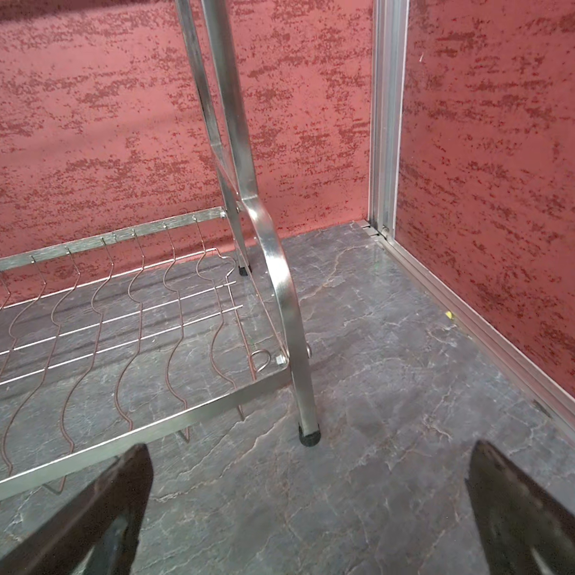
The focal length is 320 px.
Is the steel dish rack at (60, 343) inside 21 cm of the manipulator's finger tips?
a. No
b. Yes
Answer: a. No
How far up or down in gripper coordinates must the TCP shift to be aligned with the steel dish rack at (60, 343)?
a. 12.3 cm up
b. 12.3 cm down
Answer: b. 12.3 cm down
